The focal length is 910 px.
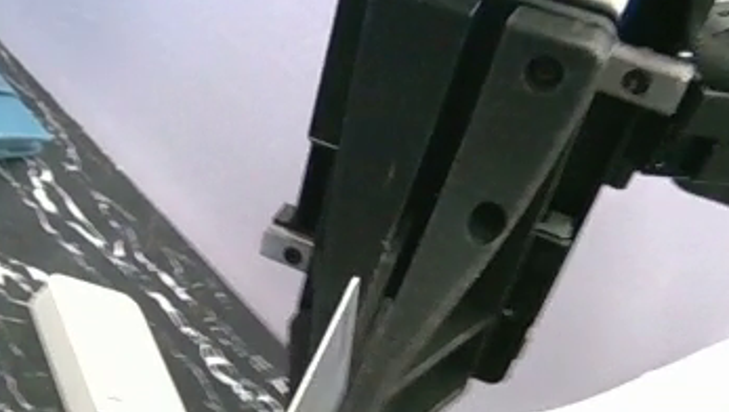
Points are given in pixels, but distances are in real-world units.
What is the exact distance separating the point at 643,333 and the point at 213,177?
0.37 meters

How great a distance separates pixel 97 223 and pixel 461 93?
0.50 metres

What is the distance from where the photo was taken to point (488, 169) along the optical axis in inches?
7.81

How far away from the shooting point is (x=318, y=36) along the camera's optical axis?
74.1cm

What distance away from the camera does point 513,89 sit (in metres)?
0.20

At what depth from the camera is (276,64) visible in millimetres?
749

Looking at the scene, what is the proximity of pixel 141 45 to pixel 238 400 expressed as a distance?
12.42 inches

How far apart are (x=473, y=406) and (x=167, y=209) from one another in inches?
12.35

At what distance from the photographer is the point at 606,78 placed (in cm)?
20.8

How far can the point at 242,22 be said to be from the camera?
2.450ft

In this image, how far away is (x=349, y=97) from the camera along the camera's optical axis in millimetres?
204

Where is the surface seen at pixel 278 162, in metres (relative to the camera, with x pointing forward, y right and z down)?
(0.760, -0.073, -0.034)

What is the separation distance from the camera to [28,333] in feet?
1.61

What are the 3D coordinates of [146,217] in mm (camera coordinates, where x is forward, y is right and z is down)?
(726, -178, 9)

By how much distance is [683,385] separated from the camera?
0.48 m

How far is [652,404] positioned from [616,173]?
27.7cm

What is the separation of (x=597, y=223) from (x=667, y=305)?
86 mm

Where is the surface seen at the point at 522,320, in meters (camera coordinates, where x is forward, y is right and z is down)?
(0.236, 0.039, 0.030)
